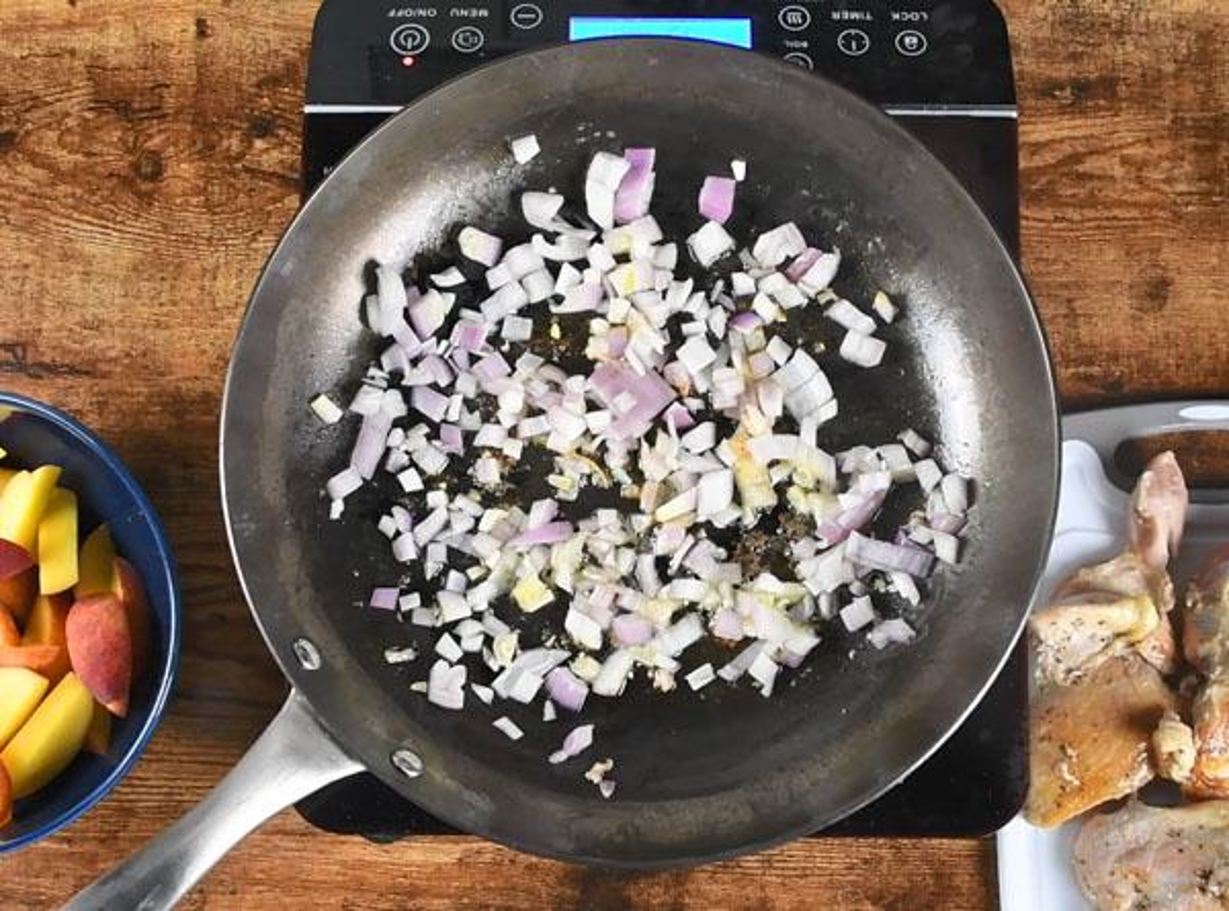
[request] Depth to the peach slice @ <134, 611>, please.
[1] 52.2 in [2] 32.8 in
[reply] 2
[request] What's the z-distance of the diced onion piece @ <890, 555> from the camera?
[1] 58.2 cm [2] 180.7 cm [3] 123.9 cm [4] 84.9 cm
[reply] 4
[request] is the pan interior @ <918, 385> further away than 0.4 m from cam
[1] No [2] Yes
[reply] 2
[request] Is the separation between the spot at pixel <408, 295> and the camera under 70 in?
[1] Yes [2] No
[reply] 1
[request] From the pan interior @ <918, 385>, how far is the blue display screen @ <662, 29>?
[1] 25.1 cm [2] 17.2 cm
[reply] 2
